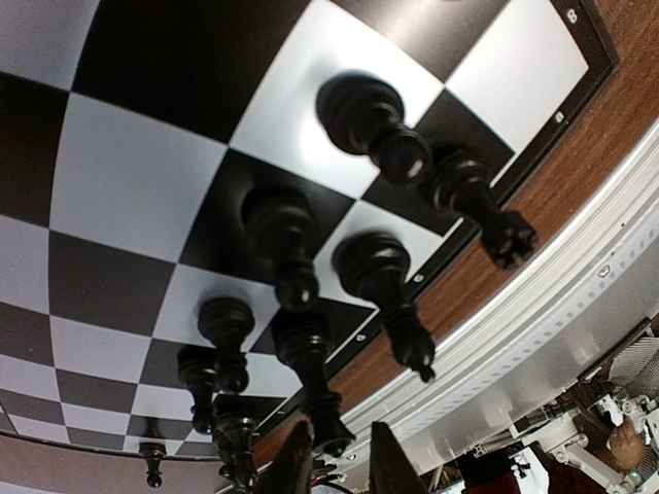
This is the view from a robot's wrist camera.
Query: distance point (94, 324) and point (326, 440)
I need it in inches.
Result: 2.8
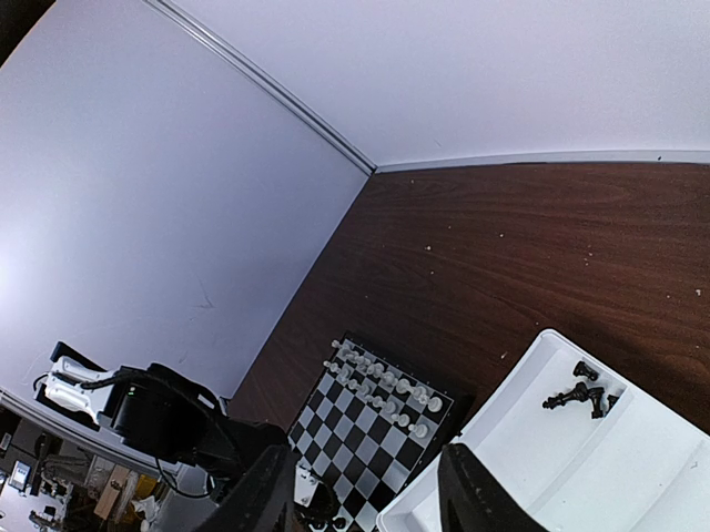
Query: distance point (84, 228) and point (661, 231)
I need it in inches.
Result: 39.5
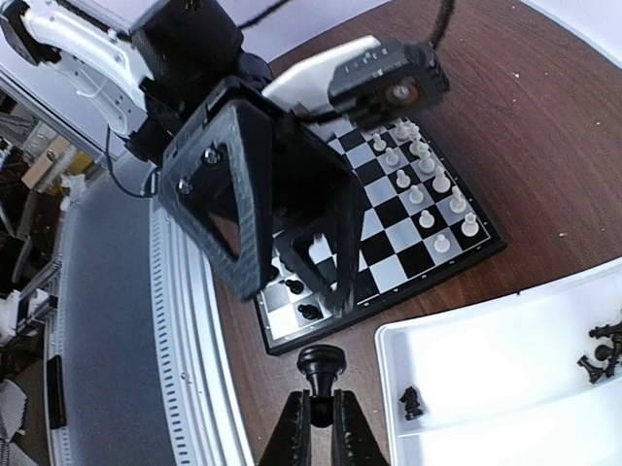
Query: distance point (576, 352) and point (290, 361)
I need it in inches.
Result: 11.9
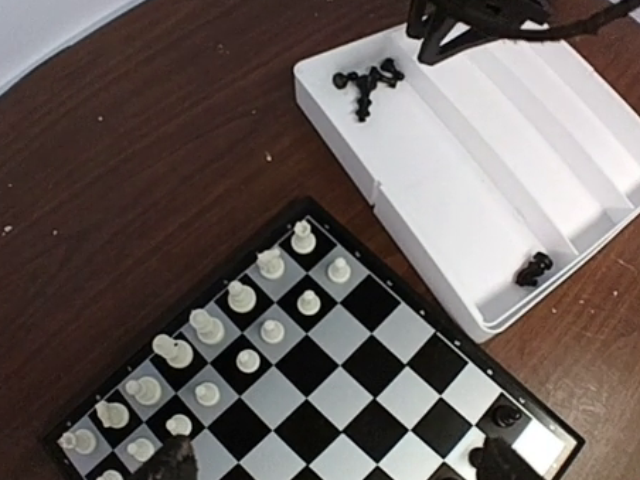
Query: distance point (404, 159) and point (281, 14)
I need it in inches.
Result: 8.9
